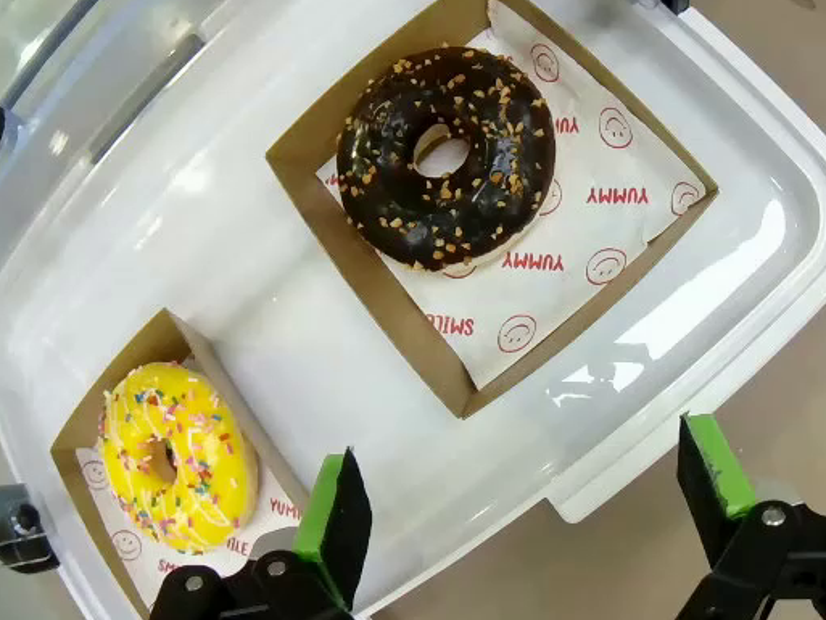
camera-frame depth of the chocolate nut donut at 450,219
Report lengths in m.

0.216m

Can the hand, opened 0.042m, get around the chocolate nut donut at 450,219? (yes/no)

no

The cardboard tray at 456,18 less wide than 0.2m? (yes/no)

yes

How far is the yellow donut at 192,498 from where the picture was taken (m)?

0.217m

